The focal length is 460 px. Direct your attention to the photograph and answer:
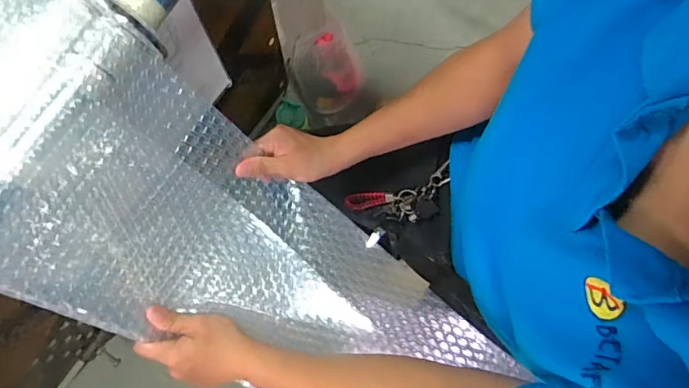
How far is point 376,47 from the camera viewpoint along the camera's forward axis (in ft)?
4.32

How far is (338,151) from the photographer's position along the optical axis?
0.50m

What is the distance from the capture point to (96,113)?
1.221 ft

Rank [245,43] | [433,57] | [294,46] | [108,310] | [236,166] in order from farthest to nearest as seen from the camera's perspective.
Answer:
[433,57] → [294,46] → [245,43] → [236,166] → [108,310]

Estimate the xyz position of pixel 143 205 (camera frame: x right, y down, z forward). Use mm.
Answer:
(-187, 11, 423)

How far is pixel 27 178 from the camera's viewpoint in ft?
1.17

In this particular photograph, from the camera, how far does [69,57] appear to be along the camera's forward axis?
0.36 metres

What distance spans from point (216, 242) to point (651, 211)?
1.236 feet

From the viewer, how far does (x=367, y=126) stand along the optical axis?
486 mm

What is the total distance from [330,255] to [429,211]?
125mm

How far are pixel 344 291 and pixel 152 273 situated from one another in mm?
207

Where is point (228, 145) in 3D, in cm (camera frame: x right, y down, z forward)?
(-11.8, -5.0, 46.6)

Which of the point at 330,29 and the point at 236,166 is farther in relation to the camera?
the point at 330,29

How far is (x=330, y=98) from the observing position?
1.16 metres

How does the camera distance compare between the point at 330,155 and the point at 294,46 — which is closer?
the point at 330,155

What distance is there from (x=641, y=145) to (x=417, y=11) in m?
1.22

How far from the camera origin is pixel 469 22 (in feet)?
4.31

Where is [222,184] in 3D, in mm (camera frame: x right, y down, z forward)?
(-129, -10, 481)

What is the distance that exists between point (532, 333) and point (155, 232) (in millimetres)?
341

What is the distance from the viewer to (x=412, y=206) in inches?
21.09

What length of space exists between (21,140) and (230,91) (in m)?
0.52

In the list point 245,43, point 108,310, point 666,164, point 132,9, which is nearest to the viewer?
point 666,164

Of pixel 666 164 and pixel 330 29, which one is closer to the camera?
pixel 666 164
